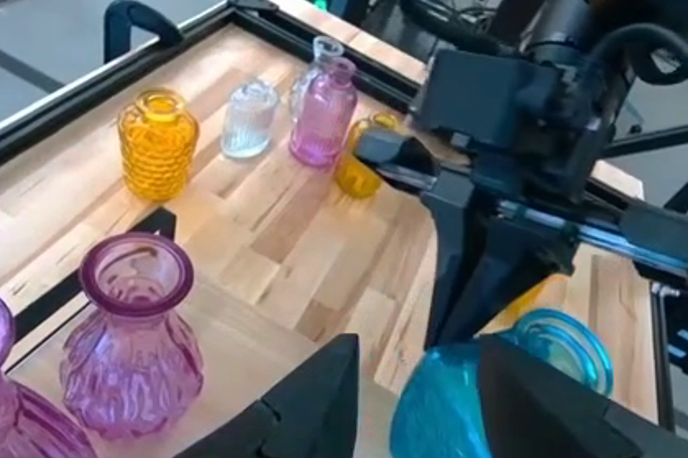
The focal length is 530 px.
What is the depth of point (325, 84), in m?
0.605
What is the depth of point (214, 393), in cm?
28.6
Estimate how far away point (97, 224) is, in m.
0.501
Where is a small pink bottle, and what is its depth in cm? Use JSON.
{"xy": [325, 105], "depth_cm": 61.1}
